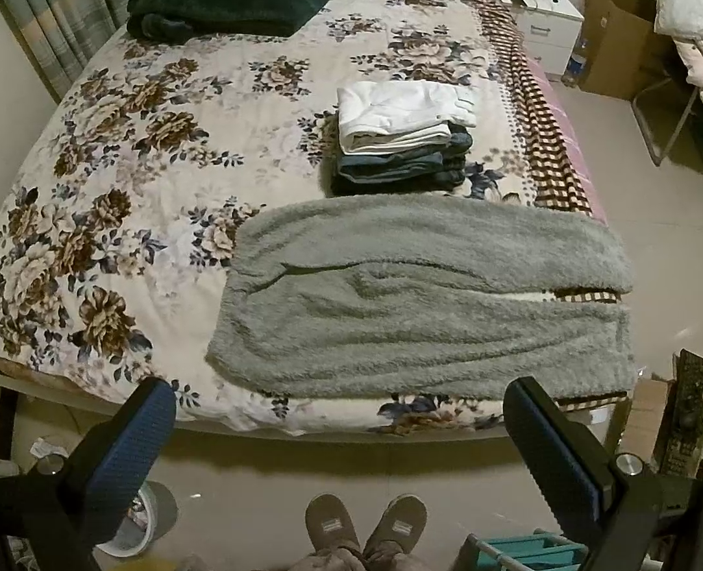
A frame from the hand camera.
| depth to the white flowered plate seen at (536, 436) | Not in view. |
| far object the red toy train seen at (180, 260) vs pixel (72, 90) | No red toy train in view. |
